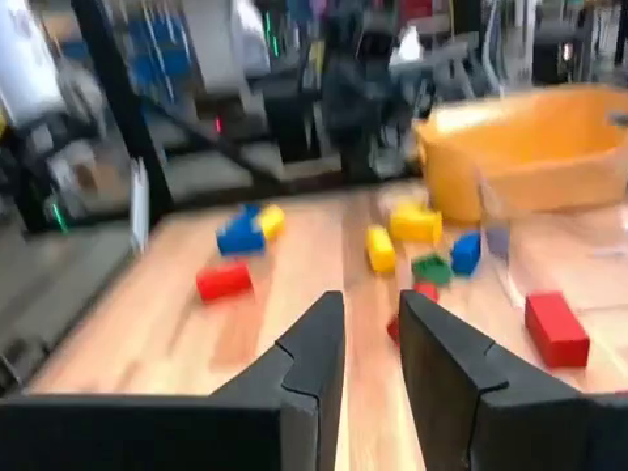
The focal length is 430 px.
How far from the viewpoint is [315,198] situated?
71.6 centimetres

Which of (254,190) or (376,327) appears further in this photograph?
(254,190)

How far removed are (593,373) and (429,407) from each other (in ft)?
1.01

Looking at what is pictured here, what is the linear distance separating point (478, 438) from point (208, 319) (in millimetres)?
436

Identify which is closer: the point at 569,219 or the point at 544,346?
the point at 544,346

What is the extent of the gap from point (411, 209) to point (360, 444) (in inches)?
12.80

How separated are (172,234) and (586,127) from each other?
65.5cm

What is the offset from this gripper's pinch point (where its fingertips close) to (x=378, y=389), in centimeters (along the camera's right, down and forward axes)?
(3.8, 10.7, 23.6)

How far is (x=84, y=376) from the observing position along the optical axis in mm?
426

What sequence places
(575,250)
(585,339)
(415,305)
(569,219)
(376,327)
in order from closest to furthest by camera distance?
1. (415,305)
2. (585,339)
3. (376,327)
4. (575,250)
5. (569,219)

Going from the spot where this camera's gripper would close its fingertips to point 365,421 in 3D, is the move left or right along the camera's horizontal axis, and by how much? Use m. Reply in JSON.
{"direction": "right", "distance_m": 0.025}

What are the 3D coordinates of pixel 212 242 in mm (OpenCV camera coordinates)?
(-150, 11, 641)

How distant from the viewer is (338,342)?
0.08 m

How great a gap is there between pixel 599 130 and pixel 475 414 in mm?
666

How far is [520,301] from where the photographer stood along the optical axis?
1.317ft

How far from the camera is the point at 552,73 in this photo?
4.28m

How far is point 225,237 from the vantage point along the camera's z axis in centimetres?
58.9

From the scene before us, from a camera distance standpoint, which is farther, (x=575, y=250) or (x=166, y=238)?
(x=166, y=238)

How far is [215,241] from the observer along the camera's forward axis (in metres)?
0.64

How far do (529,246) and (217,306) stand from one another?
36.1 centimetres

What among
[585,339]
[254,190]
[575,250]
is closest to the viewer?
[585,339]

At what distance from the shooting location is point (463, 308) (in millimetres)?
408

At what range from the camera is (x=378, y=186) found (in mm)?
715

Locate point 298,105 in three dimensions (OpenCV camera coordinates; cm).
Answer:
(-3.7, -33.1, 108.5)

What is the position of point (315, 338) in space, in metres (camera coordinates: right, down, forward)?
(0.000, 0.019, 0.080)

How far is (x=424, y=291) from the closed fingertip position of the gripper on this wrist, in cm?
33.8

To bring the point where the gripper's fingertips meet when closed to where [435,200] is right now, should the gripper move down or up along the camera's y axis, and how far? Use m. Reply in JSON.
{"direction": "up", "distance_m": 0.066}
